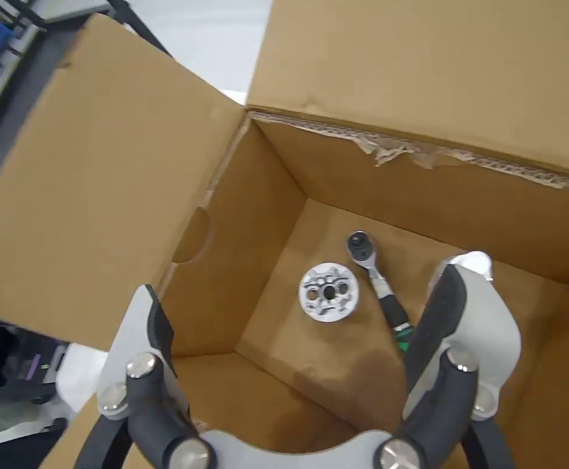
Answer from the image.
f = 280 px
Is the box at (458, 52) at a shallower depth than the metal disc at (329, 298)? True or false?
True

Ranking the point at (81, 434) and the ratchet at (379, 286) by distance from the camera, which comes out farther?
ratchet at (379, 286)

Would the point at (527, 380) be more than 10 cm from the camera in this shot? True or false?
True

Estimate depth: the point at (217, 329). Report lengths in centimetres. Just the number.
30.9

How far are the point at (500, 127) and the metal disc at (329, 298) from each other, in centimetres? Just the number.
19.2

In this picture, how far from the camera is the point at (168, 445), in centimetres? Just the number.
6.0

